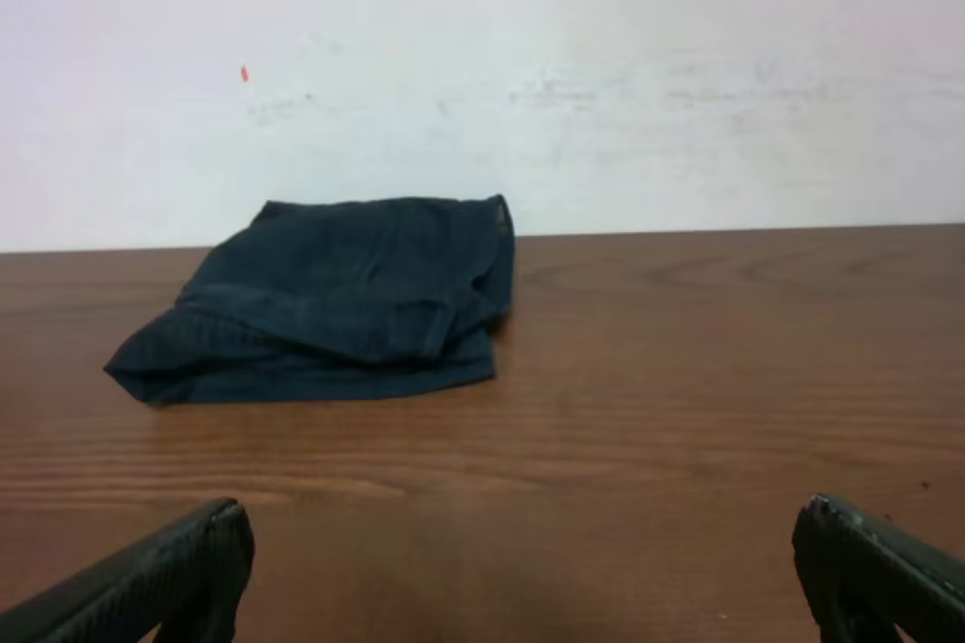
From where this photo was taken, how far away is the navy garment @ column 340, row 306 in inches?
Around 15.0 inches.
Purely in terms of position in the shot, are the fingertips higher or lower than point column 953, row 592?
Higher.
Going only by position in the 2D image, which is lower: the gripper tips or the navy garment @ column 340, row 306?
The gripper tips.
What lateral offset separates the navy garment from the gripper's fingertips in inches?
Left by 4.8 inches.
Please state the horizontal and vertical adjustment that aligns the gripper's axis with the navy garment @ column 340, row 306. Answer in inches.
Left by 4.8 inches, down by 3.4 inches.
